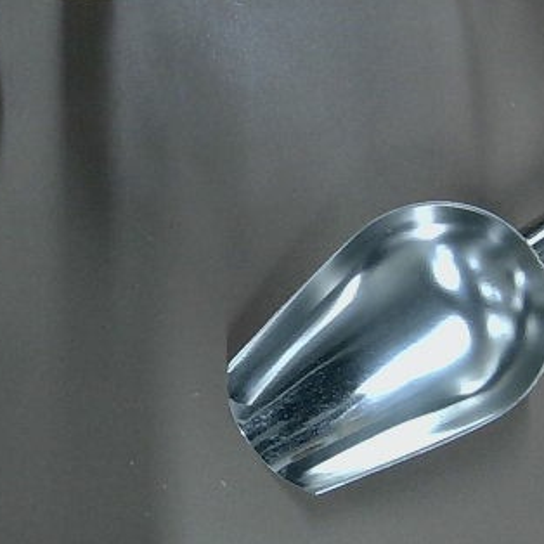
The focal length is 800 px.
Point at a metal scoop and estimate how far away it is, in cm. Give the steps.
Position in the image: (421, 333)
Edge pixels: (453, 203), (534, 383)
Size in the image = √((534 - 453)² + (383 - 203)²) = 197 px
Real size ≈ 8.1 cm
Distance = focal length × real size / size in the image = 800 × 8.1 / 197 = 32.9 cm
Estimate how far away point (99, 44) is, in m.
0.39
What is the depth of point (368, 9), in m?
0.38
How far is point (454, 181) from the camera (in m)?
0.38
